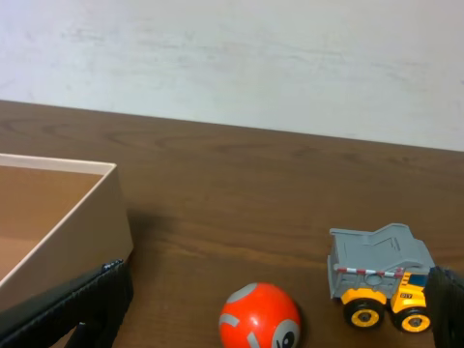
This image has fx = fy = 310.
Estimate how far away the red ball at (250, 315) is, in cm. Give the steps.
Physical size ≈ 5.7 cm
Opposite edges: (219, 315), (300, 315)
Size in the image = 300 - 219 = 81 px
Distance from the camera = focal length · physical size / size in the image = 310 · 5.7 / 81 = 21.8 cm
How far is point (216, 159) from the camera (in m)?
0.497
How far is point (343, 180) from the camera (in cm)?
47.5
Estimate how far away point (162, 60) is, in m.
0.560
